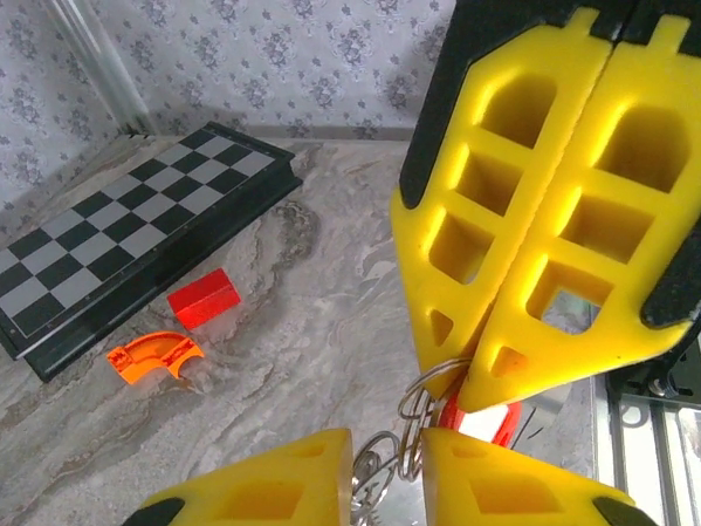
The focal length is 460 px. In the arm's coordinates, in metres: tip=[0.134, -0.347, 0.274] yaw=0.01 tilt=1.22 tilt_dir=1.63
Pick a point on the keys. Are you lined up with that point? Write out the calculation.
Keys: at (482, 424)
Where the gripper would land, going straight down: below the picture
Offset right in the picture ≈ 0.021 m
Offset up in the picture ≈ 0.009 m
Picture right, in the arm's axes = (cos(yaw), sin(yaw)) = (cos(0.01), sin(0.01)) = (1.000, 0.010)
Picture up, in the arm's axes = (-sin(yaw), cos(yaw)) = (-0.010, 1.000)
Move = offset right × picture right + offset up × picture up = 0.021 × (1.000, 0.010) + 0.009 × (-0.010, 1.000) = (0.021, 0.009) m
New position = tip + move = (0.134, -0.347) + (0.021, 0.009) = (0.155, -0.338) m
Distance to move = √(0.021² + 0.009²) = 0.023 m
Lined up (within 0.02 m)? 0.023 ≥ 0.02, so no
